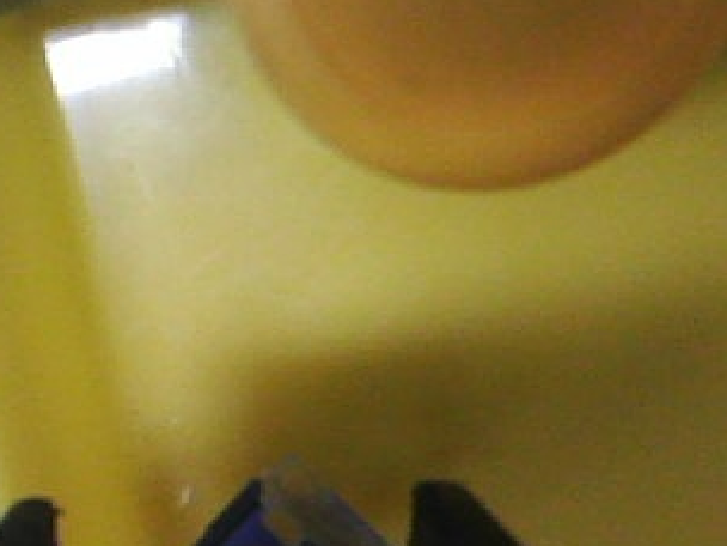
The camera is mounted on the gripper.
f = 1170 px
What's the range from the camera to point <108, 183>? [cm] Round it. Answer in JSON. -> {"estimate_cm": 17}
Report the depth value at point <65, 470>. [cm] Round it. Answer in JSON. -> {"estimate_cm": 16}
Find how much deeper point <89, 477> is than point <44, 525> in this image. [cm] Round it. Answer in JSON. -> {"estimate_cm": 6}
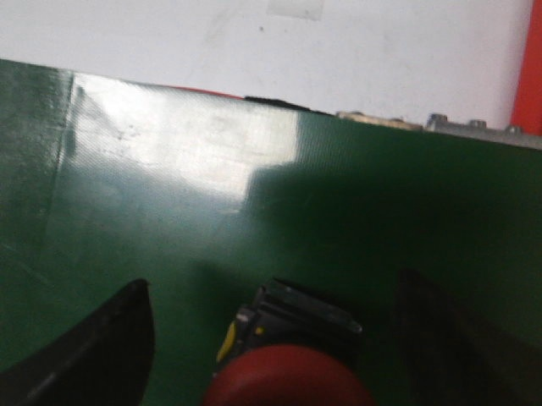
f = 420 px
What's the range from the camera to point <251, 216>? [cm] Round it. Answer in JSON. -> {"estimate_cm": 16}
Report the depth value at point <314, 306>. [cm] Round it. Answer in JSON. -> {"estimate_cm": 15}
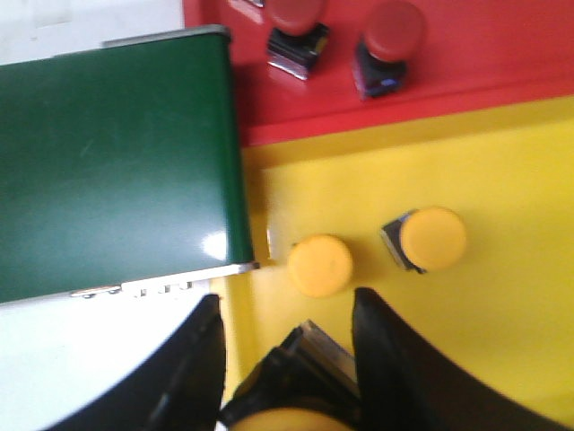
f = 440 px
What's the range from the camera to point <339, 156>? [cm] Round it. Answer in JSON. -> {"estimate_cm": 34}
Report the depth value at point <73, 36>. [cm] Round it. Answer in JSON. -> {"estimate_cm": 36}
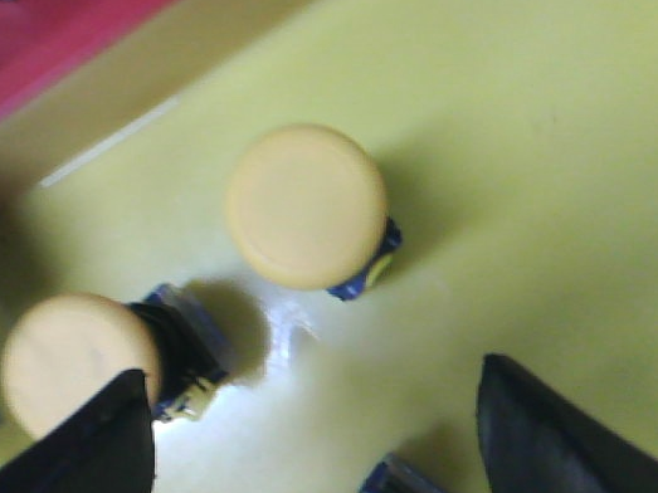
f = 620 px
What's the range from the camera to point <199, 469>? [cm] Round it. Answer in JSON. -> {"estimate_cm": 22}
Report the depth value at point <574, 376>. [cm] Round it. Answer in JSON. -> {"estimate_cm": 21}
